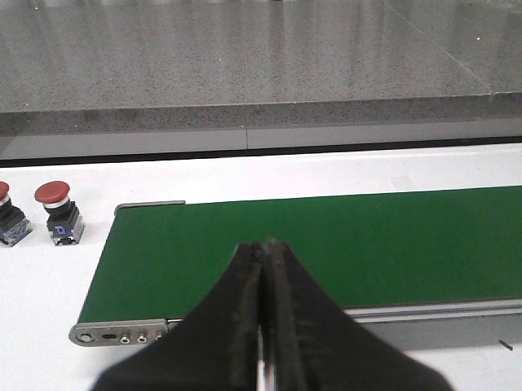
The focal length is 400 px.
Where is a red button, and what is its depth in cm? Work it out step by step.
Location: (53, 191)
Endpoints: (35, 192), (68, 192)
Size in pixels = 68 − 35 = 33 px
Physical size ≈ 3.7 cm
Depth = focal length × physical size / size in pixels = 400 × 3.7 / 33 = 44.8 cm
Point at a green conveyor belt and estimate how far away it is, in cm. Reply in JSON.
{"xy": [378, 250], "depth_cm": 39.5}
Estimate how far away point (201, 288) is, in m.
0.36
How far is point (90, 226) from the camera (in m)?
0.54
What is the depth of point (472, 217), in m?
0.43
